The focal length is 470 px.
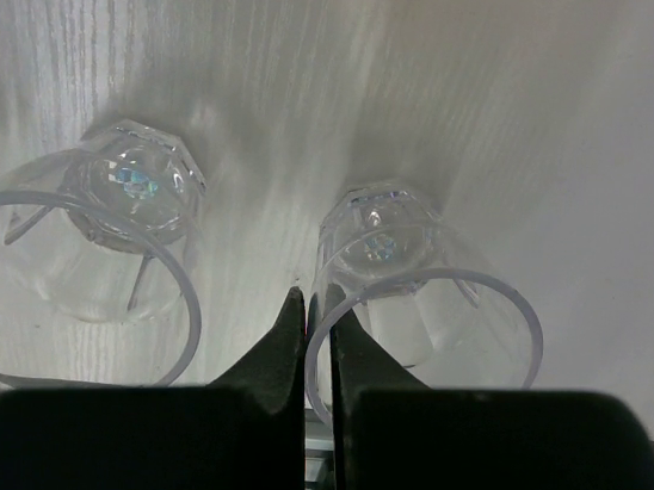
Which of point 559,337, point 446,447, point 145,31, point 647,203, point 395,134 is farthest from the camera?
point 559,337

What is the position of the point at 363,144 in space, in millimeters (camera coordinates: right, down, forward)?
(13, -36, 165)

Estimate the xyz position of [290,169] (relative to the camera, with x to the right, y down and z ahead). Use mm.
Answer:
(-13, -27, 168)

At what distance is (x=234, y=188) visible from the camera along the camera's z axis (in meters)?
0.170

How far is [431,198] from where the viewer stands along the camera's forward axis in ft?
0.589

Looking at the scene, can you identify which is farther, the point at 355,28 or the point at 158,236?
the point at 158,236

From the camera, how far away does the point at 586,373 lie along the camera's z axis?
0.808 ft

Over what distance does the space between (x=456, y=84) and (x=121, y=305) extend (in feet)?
0.502

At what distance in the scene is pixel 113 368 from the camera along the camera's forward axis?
8.39 inches

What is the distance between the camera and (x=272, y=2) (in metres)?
0.137

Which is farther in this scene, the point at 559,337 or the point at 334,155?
the point at 559,337

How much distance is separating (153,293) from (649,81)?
0.662 feet

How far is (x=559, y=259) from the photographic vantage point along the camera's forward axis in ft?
0.662

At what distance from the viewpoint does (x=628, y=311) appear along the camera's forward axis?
223 mm

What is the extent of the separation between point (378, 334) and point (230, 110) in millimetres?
111

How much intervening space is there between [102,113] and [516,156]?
0.481 ft

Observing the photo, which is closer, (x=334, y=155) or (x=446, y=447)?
(x=446, y=447)

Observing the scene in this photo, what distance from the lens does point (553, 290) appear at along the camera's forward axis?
212mm

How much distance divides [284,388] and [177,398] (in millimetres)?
42

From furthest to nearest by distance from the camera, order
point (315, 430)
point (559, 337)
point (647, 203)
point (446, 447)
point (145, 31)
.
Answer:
point (559, 337) → point (647, 203) → point (145, 31) → point (315, 430) → point (446, 447)

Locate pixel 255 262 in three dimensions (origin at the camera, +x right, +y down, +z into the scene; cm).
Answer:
(-2.9, 0.7, 18.8)

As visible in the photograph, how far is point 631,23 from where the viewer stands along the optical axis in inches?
5.91

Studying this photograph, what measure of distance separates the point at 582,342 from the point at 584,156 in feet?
0.343
